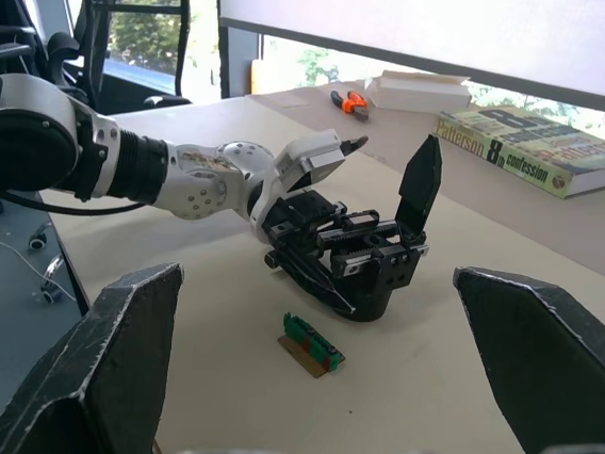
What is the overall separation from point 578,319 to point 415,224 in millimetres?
232

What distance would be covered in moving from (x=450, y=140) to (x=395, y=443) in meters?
0.525

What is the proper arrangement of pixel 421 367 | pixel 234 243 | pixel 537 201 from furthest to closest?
pixel 537 201, pixel 234 243, pixel 421 367

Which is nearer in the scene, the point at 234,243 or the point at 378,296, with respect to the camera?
the point at 378,296

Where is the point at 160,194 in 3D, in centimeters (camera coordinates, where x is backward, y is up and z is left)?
(-33.9, 2.7, 11.6)

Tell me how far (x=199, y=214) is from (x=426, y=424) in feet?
0.790

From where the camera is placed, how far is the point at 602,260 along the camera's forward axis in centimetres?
41.1

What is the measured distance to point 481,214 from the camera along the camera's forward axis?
18.68 inches

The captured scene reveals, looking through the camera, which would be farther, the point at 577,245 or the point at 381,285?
the point at 577,245

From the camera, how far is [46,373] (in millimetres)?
59

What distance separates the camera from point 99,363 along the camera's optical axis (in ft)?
0.199

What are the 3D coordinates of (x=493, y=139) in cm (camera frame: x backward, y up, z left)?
(-59.4, 12.5, -27.1)

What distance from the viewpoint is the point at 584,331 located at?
67 millimetres

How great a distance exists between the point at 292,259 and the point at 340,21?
104.2cm

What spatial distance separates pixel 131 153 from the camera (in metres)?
0.317

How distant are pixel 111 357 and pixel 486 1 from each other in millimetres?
1067

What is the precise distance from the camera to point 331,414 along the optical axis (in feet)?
0.817

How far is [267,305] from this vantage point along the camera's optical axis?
1.066 feet

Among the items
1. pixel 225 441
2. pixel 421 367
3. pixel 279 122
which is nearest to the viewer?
pixel 225 441

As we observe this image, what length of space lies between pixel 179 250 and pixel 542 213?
406 mm

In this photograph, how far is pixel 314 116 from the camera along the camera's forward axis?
2.445 ft

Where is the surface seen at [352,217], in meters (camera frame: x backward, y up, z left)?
(-0.310, 0.007, -0.037)

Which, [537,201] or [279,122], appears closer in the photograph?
[537,201]
